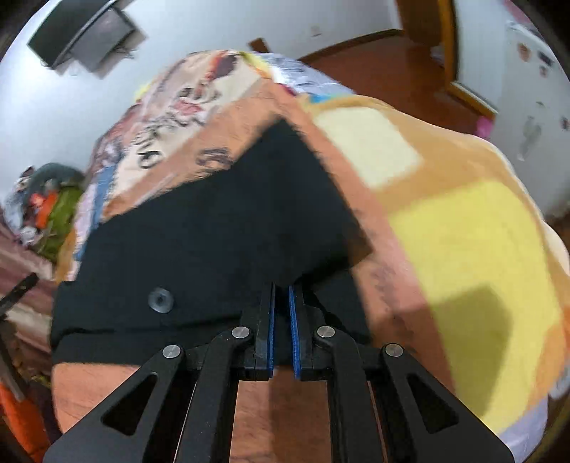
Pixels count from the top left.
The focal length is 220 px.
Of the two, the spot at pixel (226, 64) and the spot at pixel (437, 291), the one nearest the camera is the spot at pixel (437, 291).
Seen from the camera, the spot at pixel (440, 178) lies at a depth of 4.6in.
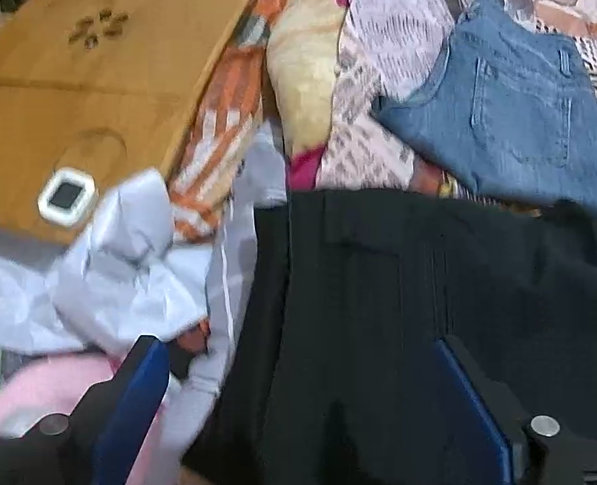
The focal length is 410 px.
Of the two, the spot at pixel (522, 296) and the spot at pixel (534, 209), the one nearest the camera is the spot at pixel (522, 296).
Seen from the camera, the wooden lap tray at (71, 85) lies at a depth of 13.9in.
